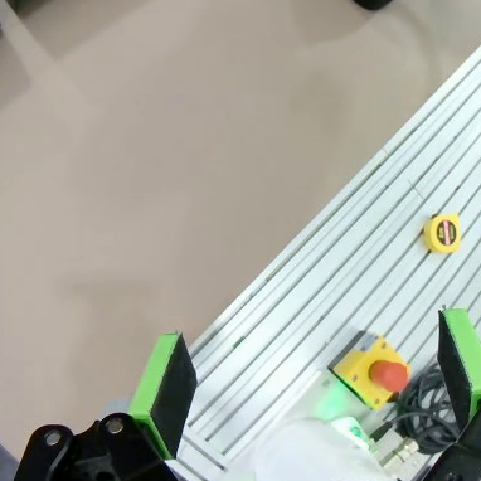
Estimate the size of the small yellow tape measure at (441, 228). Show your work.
True size ≈ 5.7 cm
Edges: (441, 214), (441, 252)
Apparent size = 252 − 214 = 38 px
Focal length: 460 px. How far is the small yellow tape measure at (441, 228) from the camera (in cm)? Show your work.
Depth = focal length × true size ÷ apparent size = 460 × 5.7 ÷ 38 = 69.0 cm
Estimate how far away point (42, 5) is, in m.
0.390
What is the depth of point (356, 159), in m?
0.498
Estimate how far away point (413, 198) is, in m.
0.685
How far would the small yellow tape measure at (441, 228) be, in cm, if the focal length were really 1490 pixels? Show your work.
Depth = focal length × true size ÷ apparent size = 1490 × 5.7 ÷ 38 = 223.5 cm
